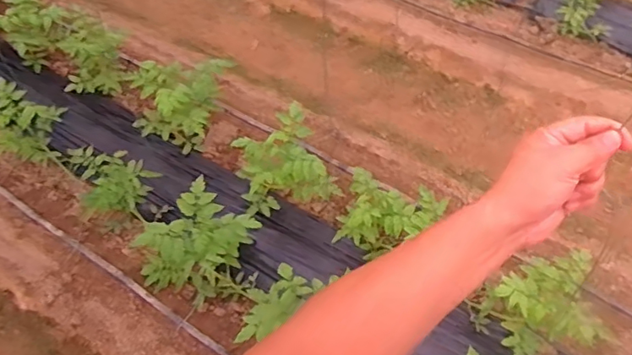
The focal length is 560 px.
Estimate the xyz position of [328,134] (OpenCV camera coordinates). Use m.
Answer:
(0.042, -0.146, 1.896)

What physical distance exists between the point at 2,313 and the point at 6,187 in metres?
0.419

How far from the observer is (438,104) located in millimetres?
2171

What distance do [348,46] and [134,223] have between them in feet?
3.763

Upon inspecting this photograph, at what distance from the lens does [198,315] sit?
1530 millimetres

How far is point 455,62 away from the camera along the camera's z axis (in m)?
2.230

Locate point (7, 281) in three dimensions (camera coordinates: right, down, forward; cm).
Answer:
(-92.0, 30.8, 165.7)

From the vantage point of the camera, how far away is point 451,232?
0.458 meters

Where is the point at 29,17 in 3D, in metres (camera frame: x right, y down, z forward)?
(-1.076, -0.603, 2.092)

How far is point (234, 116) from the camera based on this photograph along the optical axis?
196.6 centimetres

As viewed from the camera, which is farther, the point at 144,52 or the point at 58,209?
the point at 144,52

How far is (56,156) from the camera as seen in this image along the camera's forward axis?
188.1cm

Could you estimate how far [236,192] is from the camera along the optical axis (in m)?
1.826

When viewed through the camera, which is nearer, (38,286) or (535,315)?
(535,315)

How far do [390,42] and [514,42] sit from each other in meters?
0.494

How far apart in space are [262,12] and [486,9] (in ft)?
3.369

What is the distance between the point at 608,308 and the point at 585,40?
1208 millimetres

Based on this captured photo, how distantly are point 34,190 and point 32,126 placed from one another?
0.751 ft

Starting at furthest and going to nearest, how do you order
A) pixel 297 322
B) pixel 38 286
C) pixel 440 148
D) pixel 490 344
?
pixel 440 148
pixel 38 286
pixel 490 344
pixel 297 322

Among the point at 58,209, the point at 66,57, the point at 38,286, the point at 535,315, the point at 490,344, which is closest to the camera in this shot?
the point at 535,315

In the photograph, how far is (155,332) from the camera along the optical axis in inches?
58.73

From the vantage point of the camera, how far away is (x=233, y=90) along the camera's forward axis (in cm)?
214.5
